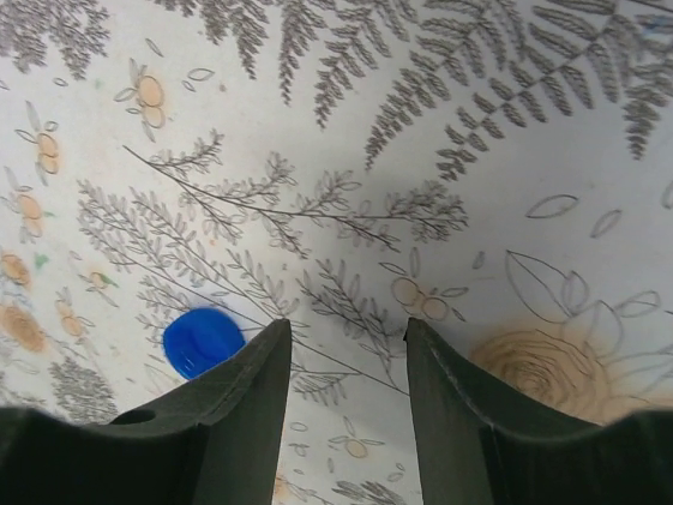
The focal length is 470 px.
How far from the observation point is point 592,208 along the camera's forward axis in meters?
0.12

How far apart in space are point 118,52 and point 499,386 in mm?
152

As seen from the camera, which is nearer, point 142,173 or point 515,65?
point 515,65

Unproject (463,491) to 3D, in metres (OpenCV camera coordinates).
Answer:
(0.020, 0.037, 0.072)

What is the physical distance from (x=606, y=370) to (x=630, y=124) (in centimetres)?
6.8

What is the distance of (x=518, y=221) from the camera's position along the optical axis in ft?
0.41

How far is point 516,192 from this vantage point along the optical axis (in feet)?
0.40

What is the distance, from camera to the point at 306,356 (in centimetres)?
17.5

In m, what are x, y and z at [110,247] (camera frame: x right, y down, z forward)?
(-0.093, -0.002, 0.196)

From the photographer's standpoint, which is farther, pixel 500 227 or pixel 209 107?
pixel 209 107

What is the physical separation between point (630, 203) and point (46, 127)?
19.9 cm

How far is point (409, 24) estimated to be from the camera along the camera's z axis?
4.58 inches

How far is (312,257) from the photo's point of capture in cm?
15.6

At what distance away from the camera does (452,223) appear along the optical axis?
0.432 ft

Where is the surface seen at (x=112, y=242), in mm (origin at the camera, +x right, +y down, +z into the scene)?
(-91, -4, 195)

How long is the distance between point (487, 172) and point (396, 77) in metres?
0.03

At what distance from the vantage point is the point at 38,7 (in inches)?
6.40

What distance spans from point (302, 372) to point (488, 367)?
0.231 feet

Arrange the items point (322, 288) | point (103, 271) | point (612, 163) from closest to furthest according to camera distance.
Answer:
point (612, 163) → point (322, 288) → point (103, 271)

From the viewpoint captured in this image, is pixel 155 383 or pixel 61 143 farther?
pixel 155 383

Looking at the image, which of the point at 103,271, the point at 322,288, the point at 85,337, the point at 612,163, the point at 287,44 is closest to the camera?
the point at 612,163

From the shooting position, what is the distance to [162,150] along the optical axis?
0.17 m

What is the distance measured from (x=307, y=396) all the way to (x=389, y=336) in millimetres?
49
